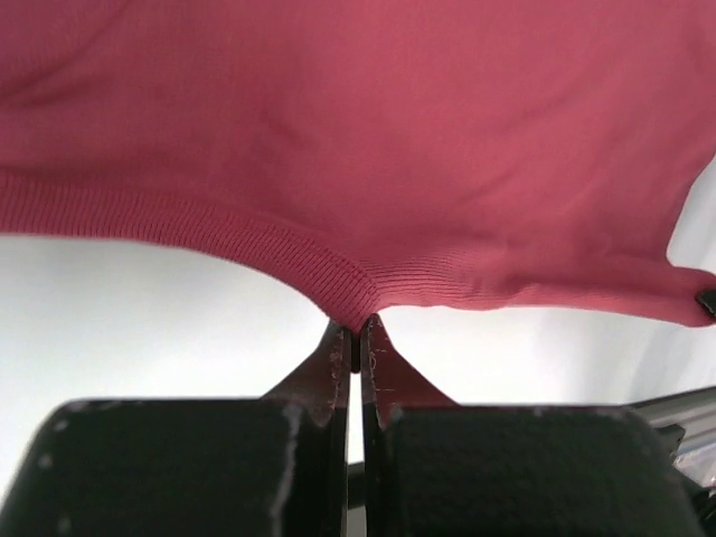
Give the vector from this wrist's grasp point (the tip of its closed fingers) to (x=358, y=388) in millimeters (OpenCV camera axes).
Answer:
(1, 6, -62)

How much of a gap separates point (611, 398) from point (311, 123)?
374 mm

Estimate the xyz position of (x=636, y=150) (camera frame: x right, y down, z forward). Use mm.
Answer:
(178, -79, 281)

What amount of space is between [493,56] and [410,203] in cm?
8.0

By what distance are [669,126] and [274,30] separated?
269 millimetres

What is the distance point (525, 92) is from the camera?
0.225 m

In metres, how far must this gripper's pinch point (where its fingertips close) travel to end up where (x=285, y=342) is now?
0.073

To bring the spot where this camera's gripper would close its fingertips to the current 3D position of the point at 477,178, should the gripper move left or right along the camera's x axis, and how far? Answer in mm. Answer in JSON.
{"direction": "right", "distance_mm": 63}

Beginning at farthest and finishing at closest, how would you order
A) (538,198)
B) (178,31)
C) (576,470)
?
(538,198)
(178,31)
(576,470)

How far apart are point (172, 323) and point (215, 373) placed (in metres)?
0.032

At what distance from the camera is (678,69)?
26.9cm

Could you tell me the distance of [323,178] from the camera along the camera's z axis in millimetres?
192

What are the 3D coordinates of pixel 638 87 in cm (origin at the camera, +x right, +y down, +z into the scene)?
(16.7, -11.1, 26.1)

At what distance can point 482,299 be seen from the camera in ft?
0.799

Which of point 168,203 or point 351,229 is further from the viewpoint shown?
point 351,229

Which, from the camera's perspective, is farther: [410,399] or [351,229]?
[351,229]

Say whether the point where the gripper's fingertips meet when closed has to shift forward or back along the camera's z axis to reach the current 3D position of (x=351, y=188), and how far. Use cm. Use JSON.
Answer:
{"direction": "forward", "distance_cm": 5.1}

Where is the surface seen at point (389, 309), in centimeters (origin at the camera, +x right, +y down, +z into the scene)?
(1.5, 2.0, 23.6)

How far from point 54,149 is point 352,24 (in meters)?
0.117

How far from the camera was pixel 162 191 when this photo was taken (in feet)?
0.526

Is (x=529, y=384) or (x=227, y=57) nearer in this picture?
(x=227, y=57)

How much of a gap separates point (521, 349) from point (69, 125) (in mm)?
283

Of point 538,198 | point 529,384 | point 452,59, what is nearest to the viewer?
point 452,59

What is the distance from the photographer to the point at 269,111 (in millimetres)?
171

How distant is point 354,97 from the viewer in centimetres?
18.5

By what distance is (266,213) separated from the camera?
18.1 cm

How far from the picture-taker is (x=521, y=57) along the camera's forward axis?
0.216 meters
